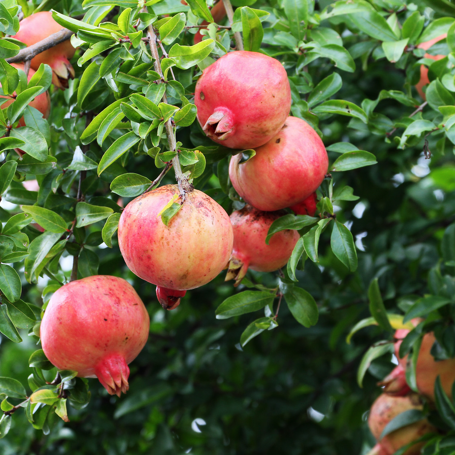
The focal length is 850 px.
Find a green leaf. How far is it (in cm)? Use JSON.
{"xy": [243, 303], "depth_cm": 66.7}
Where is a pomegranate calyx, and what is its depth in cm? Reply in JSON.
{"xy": [113, 374], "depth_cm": 60.8}
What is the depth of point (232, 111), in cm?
59.0
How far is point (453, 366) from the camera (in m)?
0.834
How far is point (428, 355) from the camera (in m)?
0.842
